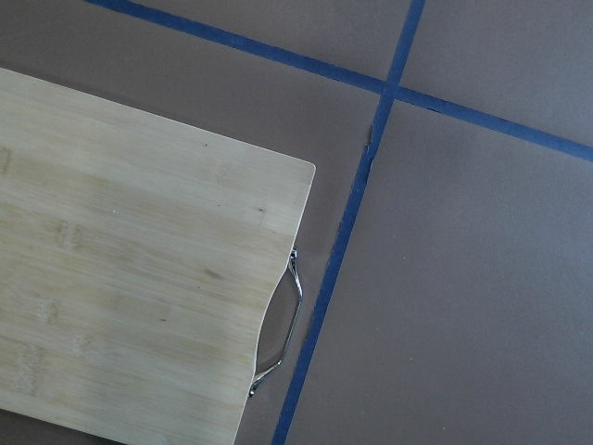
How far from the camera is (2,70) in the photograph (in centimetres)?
31.0

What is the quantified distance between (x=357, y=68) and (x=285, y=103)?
6.0 centimetres

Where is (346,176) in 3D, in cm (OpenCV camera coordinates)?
(3.8, -3.4, 32.6)

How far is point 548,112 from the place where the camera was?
0.33 metres

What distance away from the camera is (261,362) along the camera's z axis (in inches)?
13.00

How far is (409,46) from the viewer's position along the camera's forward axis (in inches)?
12.71

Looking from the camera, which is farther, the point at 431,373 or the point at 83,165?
the point at 431,373

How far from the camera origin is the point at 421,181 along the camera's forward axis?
0.33 meters

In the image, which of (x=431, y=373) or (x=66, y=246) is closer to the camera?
(x=66, y=246)

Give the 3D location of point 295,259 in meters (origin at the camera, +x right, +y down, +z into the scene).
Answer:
(-0.002, 0.029, 0.325)

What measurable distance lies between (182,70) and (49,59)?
0.10 m

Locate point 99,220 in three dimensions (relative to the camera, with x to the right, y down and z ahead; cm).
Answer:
(-14.4, -0.1, 31.2)

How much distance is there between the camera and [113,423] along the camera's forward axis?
0.32 m

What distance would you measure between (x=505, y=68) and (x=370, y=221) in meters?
0.15

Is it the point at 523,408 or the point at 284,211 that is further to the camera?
the point at 523,408

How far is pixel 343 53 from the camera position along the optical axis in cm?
32.2

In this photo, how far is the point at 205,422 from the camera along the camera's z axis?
12.68 inches

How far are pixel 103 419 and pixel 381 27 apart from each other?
0.36 m

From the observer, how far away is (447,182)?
328mm

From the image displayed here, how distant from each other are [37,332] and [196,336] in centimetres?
11.7

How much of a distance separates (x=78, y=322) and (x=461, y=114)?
326 millimetres
